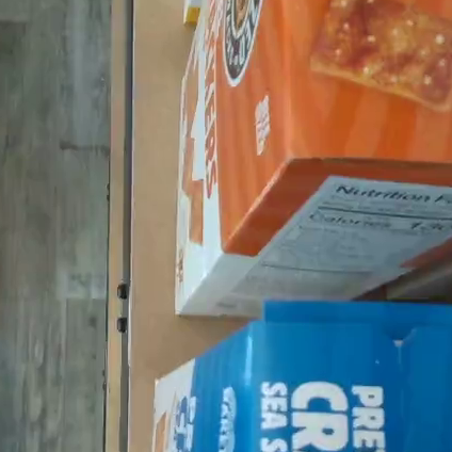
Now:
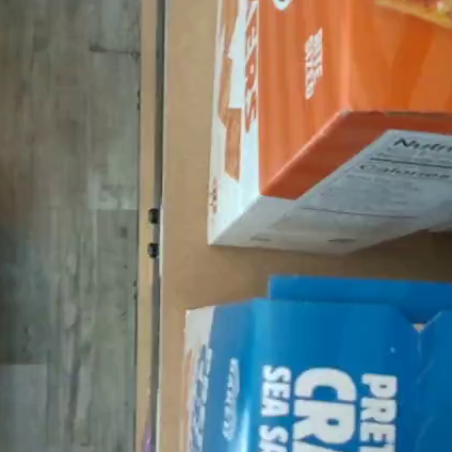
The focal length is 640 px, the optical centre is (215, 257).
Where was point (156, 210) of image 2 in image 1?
[125, 286]
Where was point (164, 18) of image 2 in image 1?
[132, 107]
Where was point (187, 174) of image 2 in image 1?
[154, 248]
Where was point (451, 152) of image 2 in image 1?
[386, 199]
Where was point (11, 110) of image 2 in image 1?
out of view
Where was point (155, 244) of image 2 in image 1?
[123, 319]
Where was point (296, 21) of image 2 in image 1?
[247, 94]
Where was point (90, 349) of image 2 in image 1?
[56, 444]
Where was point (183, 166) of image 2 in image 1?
[151, 241]
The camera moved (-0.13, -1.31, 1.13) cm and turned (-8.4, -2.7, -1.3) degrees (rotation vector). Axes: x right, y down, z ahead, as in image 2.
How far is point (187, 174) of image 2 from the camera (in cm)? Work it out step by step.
Same point in image 1: (154, 248)
Lens distortion: small
Corrected for the turn = (154, 248) rotated by (8.4, 2.7, 1.3) degrees = (185, 152)
Shift in y = 152 − 174 = -22 px
Pixels from centre = 152 − 257 = -105 px
Depth = (focal length × move down − pixels from centre × move ahead) / shift = (640 × (-1.31) − (-105) × 1.13) / (-22) = (-838.4 − (-118.65)) / (-22) = -719.75 / (-22) = 32.7 cm
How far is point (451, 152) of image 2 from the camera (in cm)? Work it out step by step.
Same point in image 1: (386, 199)
Lens distortion: small
Corrected for the turn = (386, 199) rotated by (8.4, 2.7, 1.3) degrees = (426, 105)
Shift in y = 105 − 152 = -47 px
Pixels from centre = 105 − 257 = -152 px
Depth = (focal length × move down − pixels from centre × move ahead) / shift = (640 × (-1.31) − (-152) × 1.13) / (-47) = (-838.4 − (-171.76)) / (-47) = -666.64 / (-47) = 14.2 cm
